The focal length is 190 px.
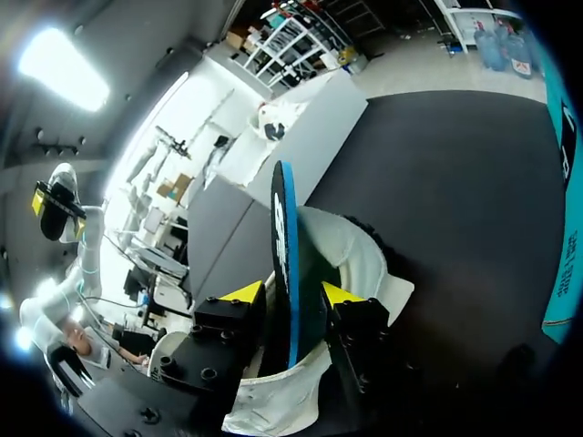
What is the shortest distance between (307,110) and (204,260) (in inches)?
20.35

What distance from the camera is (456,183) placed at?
0.475 feet

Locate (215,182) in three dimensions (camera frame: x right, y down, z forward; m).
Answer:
(-0.447, -0.185, 1.034)

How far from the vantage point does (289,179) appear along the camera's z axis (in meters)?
0.099

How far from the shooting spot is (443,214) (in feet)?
0.481

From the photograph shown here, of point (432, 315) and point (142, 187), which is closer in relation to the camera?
point (432, 315)

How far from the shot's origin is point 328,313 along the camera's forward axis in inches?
3.47

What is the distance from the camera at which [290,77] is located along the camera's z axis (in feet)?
10.820

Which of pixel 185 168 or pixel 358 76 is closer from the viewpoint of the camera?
pixel 358 76

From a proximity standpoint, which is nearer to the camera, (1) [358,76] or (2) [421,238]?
(2) [421,238]

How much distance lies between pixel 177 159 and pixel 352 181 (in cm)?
428.1

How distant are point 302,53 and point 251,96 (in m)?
1.703

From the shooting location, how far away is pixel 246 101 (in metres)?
4.051

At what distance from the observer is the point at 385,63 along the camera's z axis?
1.914 metres

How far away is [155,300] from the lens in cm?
143.6

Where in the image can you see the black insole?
[283, 256]

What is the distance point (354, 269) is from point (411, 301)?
3.36 inches

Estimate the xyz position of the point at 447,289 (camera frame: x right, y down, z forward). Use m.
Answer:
(0.129, 0.062, 0.114)
